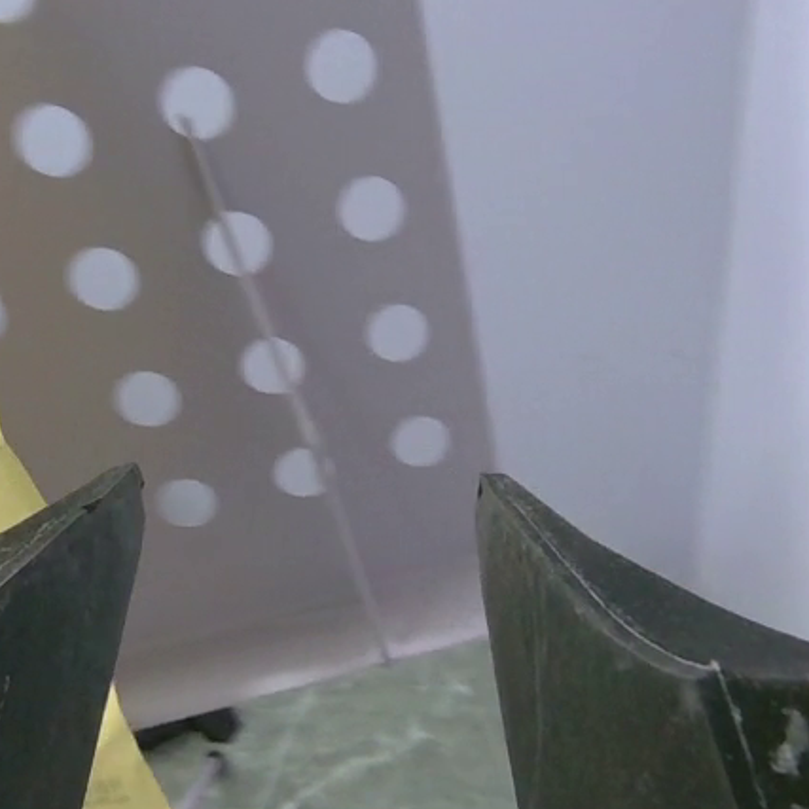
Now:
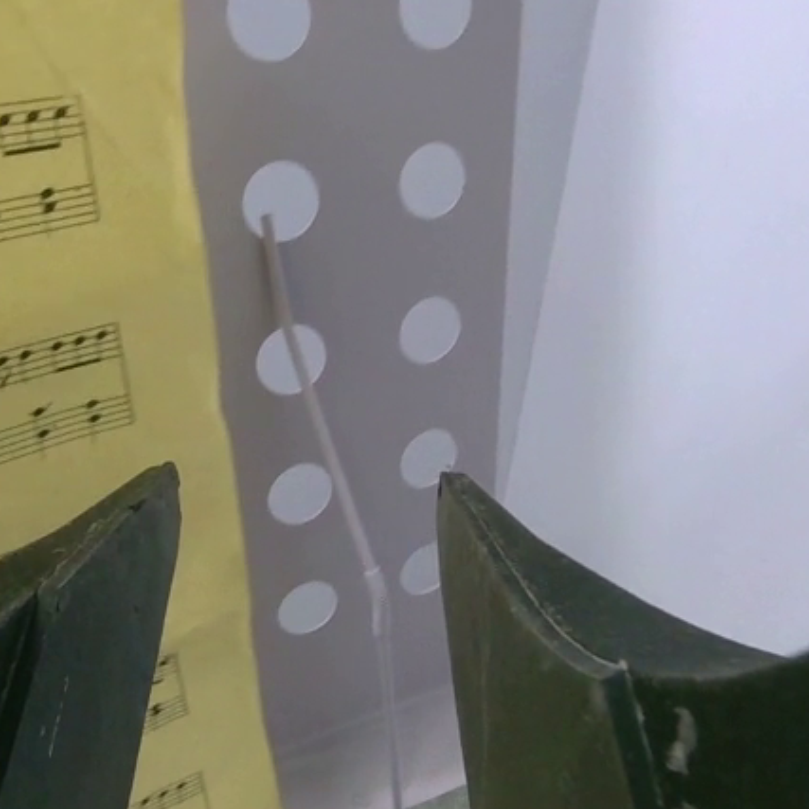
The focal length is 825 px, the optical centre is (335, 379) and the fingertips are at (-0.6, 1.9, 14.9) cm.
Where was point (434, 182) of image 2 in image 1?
[343, 68]
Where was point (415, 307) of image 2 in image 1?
[351, 188]
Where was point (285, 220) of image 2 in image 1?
[203, 120]
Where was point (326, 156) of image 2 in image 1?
[225, 57]
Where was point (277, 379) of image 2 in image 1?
[225, 262]
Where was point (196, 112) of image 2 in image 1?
[73, 37]
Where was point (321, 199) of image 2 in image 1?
[234, 97]
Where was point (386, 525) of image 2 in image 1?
[362, 396]
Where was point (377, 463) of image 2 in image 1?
[342, 337]
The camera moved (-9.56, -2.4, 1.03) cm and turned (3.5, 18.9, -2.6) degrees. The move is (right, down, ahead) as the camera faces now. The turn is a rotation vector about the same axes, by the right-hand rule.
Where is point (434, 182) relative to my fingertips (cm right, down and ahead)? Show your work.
Match in image 1: (343, 68)
Lens distortion: small
Without the rotation = (343, 68) rotated by (-3.5, -18.9, 2.6) degrees = (78, 105)
Shift in x = 78 − 434 = -356 px
Pixels from centre = 78 − 335 = -257 px
Depth = (focal length × move right − pixels from centre × move ahead) ÷ shift = (825 × (-9.56) − (-257) × 1.03) ÷ (-356) = (-7887 − (-264.71)) ÷ (-356) = -7622.29 ÷ (-356) = 21.4 cm
Right of the camera = (x − centre x) × depth ÷ focal length = (434 − 335) × 21.4 ÷ 825 = 2.6 cm
Down from the camera = (y − centre y) × depth ÷ focal length = (182 − 379) × 21.4 ÷ 825 = -5.1 cm
Offset = (right, down, depth) − fingertips = (2.6, -5.1, 21.4) − (-0.6, 1.9, 14.9) = (3.2, -7.0, 6.5) cm
Between the fingers? no
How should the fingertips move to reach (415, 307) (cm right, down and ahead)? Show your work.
Match in image 1: (351, 188)
Lens distortion: small
Without the rotation = (351, 188) rotated by (-3.5, -18.9, 2.6) degrees = (80, 228)
Shift in x = 80 − 415 = -335 px
Pixels from centre = 80 − 335 = -255 px
Depth = (focal length × move right − pixels from centre × move ahead) ÷ shift = (825 × (-9.56) − (-255) × 1.03) ÷ (-335) = (-7887 − (-262.65)) ÷ (-335) = -7624.35 ÷ (-335) = 22.8 cm
Right of the camera = (x − centre x) × depth ÷ focal length = (415 − 335) × 22.8 ÷ 825 = 2.2 cm
Down from the camera = (y − centre y) × depth ÷ focal length = (307 − 379) × 22.8 ÷ 825 = -2.0 cm
Offset = (right, down, depth) − fingertips = (2.2, -2.0, 22.8) − (-0.6, 1.9, 14.9) = (2.8, -3.9, 7.9) cm
Between the fingers? no
